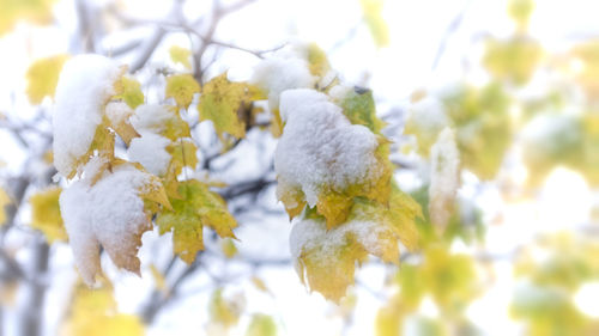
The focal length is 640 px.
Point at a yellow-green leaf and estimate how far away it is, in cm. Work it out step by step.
Position in the image: (194, 218)
Opposite edges: (174, 251), (213, 193)
Span in pixels = √((213 - 174)² + (251 - 193)²) = 70 px
Physical span ≈ 6.5 cm
Distance = focal length · physical span / span in pixels = 640 · 6.5 / 70 = 59.4 cm
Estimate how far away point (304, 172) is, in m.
0.490
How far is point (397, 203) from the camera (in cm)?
54.5
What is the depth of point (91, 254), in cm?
49.0
